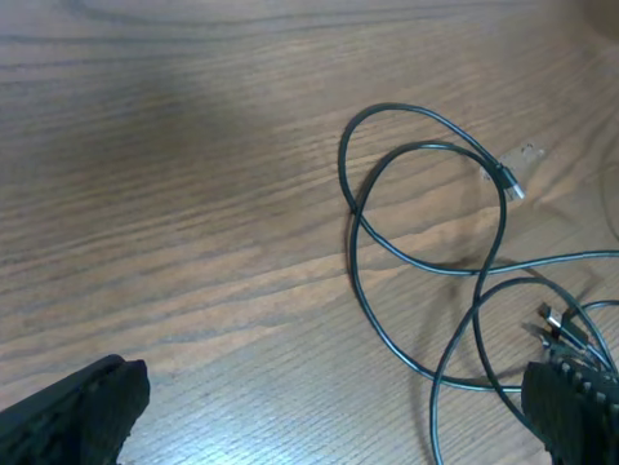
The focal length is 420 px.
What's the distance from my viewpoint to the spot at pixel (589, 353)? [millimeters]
332
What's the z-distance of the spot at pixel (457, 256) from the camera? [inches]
12.6
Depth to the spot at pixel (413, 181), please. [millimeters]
321
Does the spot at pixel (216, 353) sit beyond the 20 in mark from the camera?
No
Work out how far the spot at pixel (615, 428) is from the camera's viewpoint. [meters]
0.066
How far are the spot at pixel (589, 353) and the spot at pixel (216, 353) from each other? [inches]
11.9
